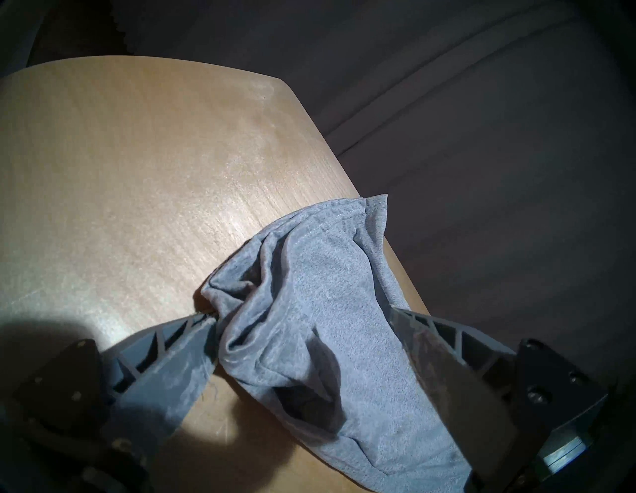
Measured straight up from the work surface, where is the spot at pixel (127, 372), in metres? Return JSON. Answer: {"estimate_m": 0.032}
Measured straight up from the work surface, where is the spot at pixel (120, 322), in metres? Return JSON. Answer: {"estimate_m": 0.000}
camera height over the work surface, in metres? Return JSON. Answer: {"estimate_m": 0.113}
